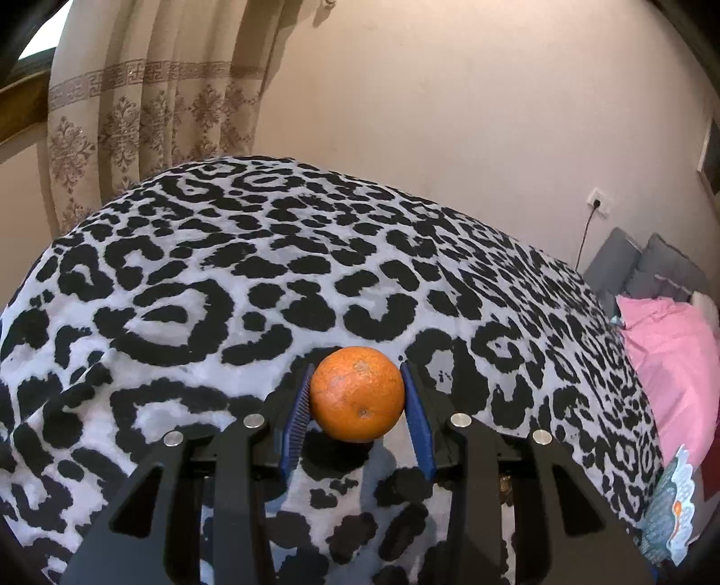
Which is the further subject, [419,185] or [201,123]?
[419,185]

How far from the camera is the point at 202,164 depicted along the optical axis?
0.294m

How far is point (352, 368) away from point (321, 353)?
0.067m

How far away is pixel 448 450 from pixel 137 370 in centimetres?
15.5

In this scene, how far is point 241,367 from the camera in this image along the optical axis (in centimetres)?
14.2

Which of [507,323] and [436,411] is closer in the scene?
[436,411]

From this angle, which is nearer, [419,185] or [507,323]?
[507,323]

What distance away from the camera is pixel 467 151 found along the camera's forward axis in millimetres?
890

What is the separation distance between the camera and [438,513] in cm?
11.3

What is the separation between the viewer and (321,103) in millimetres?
854

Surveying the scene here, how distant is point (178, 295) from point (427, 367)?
0.571ft

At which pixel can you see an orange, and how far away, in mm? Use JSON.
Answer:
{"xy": [357, 393], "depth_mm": 97}

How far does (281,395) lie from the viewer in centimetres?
9.1

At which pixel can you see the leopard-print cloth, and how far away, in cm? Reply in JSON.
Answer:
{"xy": [270, 270], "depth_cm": 19.9}

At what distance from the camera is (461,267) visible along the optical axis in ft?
0.951

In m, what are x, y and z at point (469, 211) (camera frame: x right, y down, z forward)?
(0.458, -0.349, 1.031)

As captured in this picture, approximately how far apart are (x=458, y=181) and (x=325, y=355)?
3.368 feet

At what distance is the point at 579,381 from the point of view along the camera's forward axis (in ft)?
0.694

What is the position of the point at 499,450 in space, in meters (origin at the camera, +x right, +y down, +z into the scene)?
(0.043, 0.046, 0.066)
